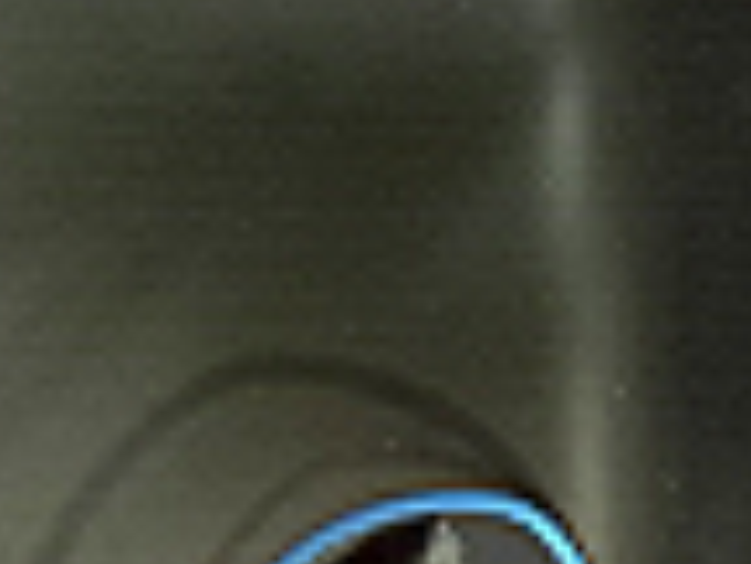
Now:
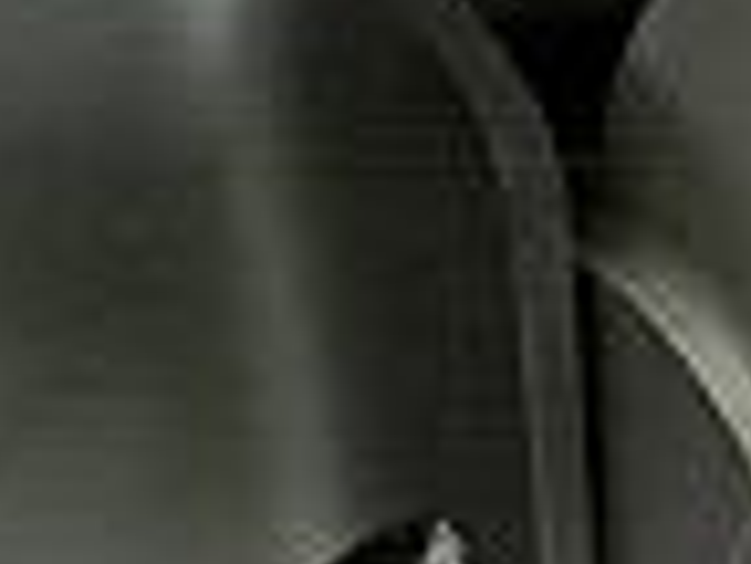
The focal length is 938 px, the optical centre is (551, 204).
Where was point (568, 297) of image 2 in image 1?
out of view
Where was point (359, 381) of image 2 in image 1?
[641, 179]
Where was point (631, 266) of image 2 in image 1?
out of view
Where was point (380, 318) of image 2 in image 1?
[673, 122]
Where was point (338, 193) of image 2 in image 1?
[650, 8]
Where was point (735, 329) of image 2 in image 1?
out of view
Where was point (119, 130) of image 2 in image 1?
out of view
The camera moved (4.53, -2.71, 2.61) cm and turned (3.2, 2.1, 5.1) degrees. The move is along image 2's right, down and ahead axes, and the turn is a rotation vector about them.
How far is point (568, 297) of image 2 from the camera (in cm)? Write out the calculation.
In image 1: out of view, so can't triangulate
Depth by eye ≈ 14.5 cm
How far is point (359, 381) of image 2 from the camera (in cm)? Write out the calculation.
In image 1: (641, 179)
Lens distortion: small
Corrected for the turn = (641, 179) rotated by (-3.2, -2.1, -5.1) degrees = (606, 225)
Parallax in x = 606 - 359 = 247 px
Pixels from centre = 606 - 551 = 55 px
Depth = (focal length × move right - pixels from centre × move ahead) / parallax = (938 × 4.53 - 55 × 2.61) / 247 = (4249.14 - 143.55) / 247 = 4105.59 / 247 = 16.6 cm
